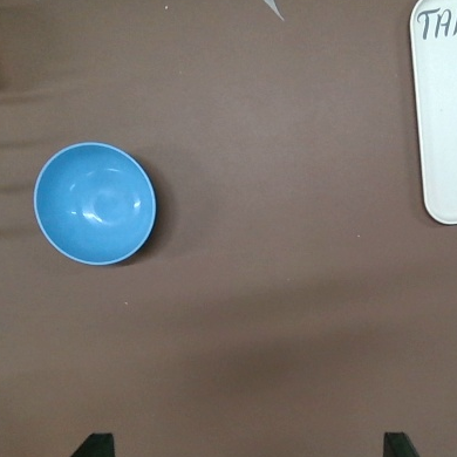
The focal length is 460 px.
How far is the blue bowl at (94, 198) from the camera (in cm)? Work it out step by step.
Real size ≈ 13.5 cm
Edge pixels: (94, 143), (94, 264)
Size in the image = 264 − 143 = 121 px
Depth = focal length × real size / size in the image = 460 × 13.5 / 121 = 51.3 cm
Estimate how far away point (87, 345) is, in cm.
57.8
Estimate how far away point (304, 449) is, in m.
0.602
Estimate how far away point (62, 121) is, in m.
0.534
